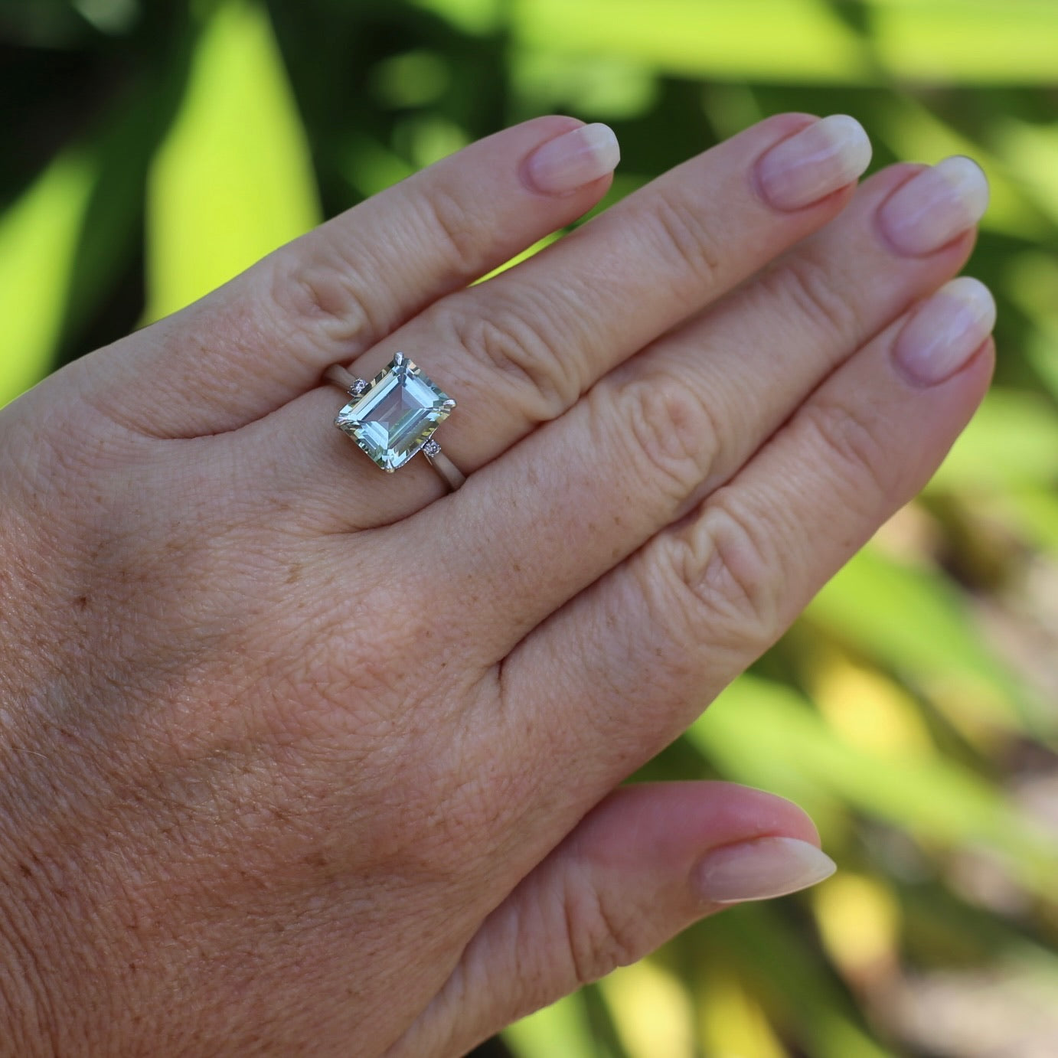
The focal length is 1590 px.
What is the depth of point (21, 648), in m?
0.170
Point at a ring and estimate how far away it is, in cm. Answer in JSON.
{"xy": [396, 416], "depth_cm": 17.2}
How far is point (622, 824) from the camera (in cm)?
18.1
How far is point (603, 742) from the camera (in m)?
0.177
